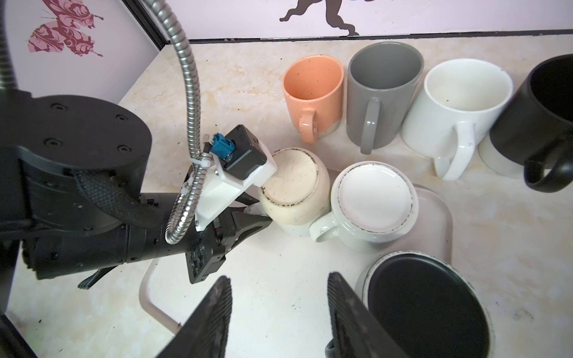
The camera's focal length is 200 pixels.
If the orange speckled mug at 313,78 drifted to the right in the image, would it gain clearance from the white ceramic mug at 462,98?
No
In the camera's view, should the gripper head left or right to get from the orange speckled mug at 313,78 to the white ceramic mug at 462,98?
Right
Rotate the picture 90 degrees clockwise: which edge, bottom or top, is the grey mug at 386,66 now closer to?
Bottom
